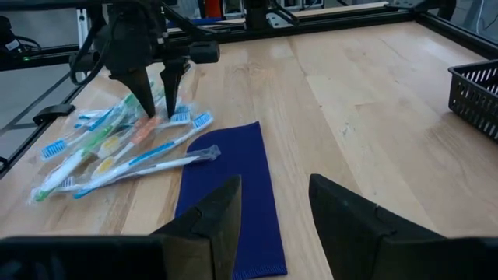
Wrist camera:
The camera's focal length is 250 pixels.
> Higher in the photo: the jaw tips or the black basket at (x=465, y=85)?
The black basket at (x=465, y=85).
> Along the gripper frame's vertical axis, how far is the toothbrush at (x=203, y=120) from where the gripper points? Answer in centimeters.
down by 4.3
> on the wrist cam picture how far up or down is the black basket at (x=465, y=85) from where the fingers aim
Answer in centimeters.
up by 1.5
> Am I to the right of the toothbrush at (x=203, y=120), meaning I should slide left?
Yes.
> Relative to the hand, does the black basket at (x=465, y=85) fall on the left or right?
right
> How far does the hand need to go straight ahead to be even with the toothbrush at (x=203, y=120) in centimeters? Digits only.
24.7
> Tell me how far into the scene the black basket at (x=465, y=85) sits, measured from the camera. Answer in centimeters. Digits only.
28.3
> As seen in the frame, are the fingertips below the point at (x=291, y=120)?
Yes.
